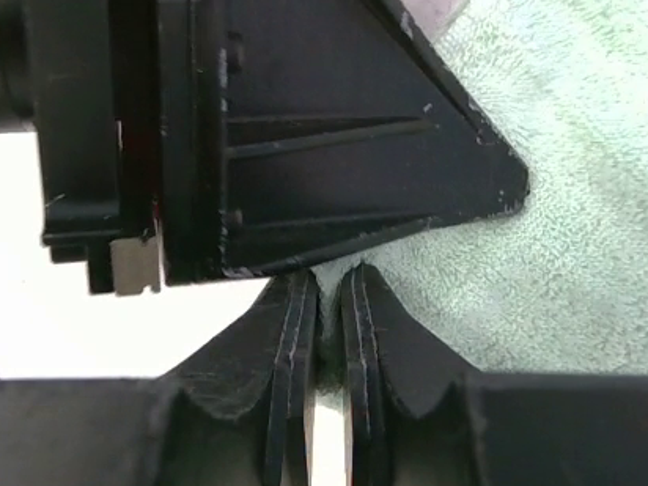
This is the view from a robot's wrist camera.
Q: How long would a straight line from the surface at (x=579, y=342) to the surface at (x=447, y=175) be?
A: 56mm
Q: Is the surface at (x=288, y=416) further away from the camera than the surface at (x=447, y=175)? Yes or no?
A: No
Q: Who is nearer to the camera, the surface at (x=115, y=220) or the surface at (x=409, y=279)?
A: The surface at (x=115, y=220)
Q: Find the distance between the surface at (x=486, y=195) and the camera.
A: 143mm
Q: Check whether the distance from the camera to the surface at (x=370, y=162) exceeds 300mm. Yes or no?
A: No
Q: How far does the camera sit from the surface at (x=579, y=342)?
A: 154mm
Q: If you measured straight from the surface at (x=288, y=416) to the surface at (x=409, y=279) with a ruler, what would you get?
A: 104mm
